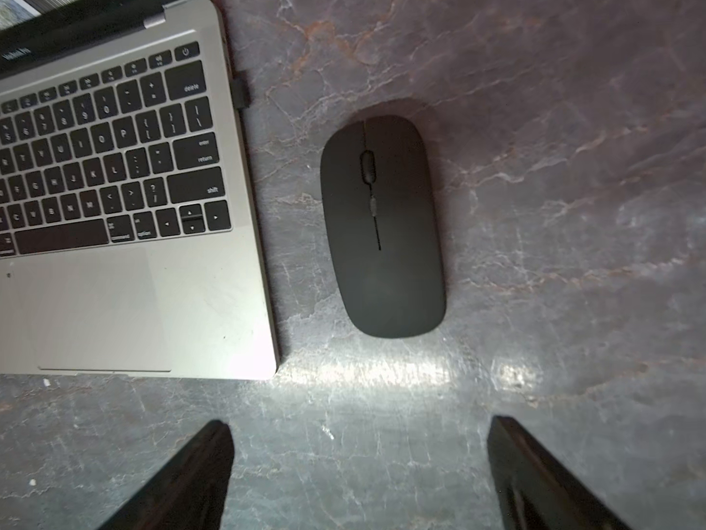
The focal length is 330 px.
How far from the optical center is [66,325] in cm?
25.7

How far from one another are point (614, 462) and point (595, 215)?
0.127 m

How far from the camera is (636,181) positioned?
14.9cm

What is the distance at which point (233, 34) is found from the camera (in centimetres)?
18.3

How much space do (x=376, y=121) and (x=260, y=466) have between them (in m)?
0.237

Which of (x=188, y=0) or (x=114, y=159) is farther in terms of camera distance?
(x=114, y=159)

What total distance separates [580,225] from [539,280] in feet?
0.103

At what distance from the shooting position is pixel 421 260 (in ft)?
0.542

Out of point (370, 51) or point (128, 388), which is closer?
point (370, 51)

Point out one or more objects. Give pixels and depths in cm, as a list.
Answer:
- mouse (381, 226): 16.5 cm
- table (600, 220): 15.6 cm

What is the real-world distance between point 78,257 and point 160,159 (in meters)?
0.104

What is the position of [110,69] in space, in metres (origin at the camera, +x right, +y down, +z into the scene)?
(-0.150, -0.113, 0.199)

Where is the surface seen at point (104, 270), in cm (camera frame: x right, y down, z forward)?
(-17.8, 0.3, 23.5)

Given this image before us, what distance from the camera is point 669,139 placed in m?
0.142

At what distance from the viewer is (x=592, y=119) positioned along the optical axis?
14.8cm

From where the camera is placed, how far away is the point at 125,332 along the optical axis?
24.2 centimetres

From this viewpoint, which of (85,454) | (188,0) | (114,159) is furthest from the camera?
(85,454)

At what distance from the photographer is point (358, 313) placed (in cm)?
18.5
